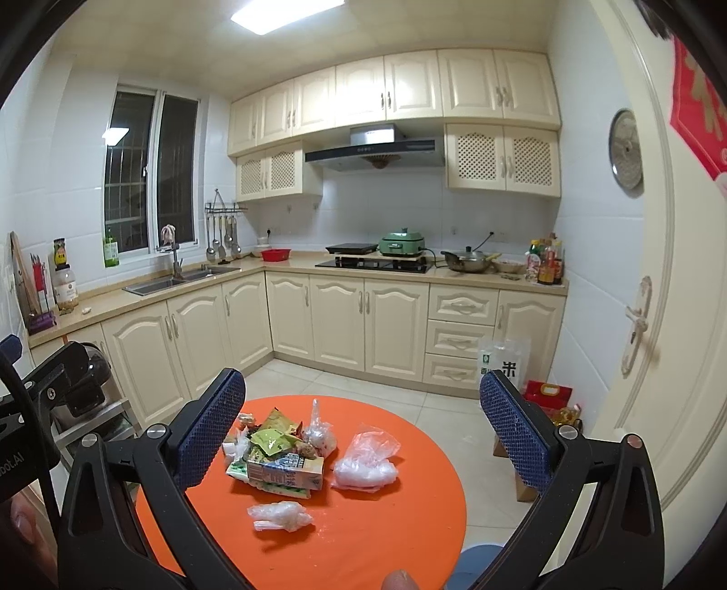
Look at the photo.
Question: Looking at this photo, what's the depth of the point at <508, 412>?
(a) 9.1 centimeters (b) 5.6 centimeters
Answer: a

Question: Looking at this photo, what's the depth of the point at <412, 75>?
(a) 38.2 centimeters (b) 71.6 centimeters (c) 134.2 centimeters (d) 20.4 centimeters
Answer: c

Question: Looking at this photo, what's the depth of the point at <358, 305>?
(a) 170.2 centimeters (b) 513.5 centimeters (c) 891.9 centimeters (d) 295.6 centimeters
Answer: a

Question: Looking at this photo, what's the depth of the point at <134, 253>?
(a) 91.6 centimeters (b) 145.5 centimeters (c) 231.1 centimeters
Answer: b

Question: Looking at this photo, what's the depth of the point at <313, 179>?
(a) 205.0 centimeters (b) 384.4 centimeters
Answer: a

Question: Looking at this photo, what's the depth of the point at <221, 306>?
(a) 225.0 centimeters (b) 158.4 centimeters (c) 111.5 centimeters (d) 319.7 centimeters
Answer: b

